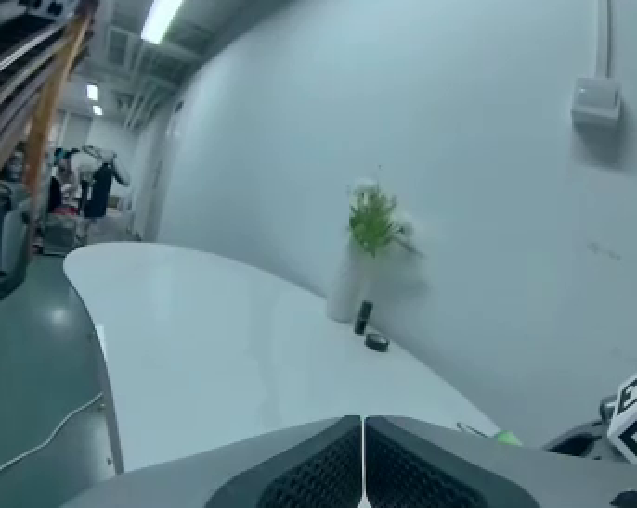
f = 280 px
Operator: If I drew a straight line from pixel x=585, y=275 to pixel x=253, y=95, how long would it be? (in centimeters)
Robot: 162.7
Operator: Find the distance between pixel x=487, y=36 and the camera. (in centimeters)
Robot: 53.2
Operator: Where along the depth axis is pixel x=253, y=95, counting from the camera? (in centimeters)
Robot: 144.4
Operator: Tell me the distance between the camera and pixel x=585, y=275. (in centimeters)
Robot: 35.0
